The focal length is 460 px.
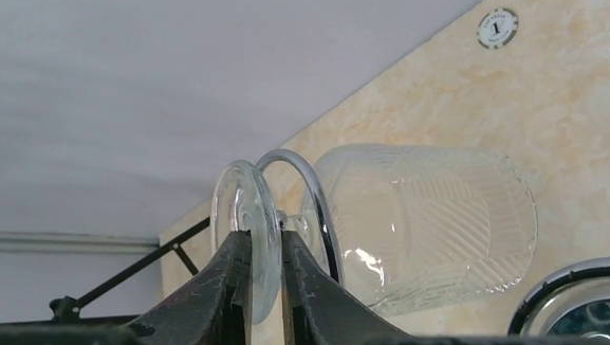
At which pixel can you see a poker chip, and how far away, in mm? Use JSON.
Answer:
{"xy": [497, 28], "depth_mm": 462}

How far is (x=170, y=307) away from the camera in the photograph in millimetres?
83

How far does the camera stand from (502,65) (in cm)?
45.5

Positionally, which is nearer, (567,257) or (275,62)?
(567,257)

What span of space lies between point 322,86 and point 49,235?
0.619 metres

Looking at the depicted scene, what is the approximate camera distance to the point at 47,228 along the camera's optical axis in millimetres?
820

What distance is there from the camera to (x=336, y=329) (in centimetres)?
7.3

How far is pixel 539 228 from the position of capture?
1.342 feet

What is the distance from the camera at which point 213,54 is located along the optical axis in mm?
488

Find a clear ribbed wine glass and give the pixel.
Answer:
[433, 225]

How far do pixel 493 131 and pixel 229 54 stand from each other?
0.281m

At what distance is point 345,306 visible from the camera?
0.282ft

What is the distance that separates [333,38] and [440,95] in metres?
0.131

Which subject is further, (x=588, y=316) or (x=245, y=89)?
(x=245, y=89)

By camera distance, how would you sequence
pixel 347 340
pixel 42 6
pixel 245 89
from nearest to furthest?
pixel 347 340 < pixel 42 6 < pixel 245 89

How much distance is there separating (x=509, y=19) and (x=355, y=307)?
449mm

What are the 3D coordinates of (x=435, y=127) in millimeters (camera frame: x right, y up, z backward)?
(139, 48, -502)

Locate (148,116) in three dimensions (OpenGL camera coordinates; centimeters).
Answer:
(-19.9, 7.0, -56.9)

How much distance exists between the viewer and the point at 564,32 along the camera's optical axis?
0.417 metres
